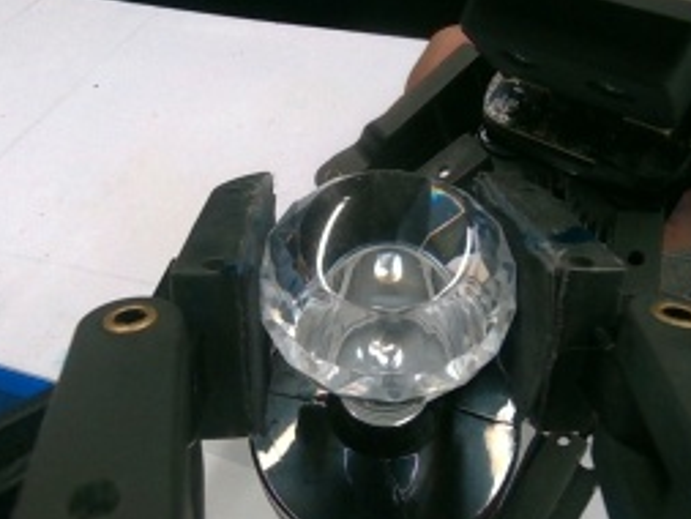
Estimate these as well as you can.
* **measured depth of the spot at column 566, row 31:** 10.8 centimeters
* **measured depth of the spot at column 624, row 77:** 10.6 centimeters
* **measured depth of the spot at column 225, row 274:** 7.8 centimeters
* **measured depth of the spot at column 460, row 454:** 10.5 centimeters
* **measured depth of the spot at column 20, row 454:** 7.0 centimeters
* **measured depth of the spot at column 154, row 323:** 7.6 centimeters
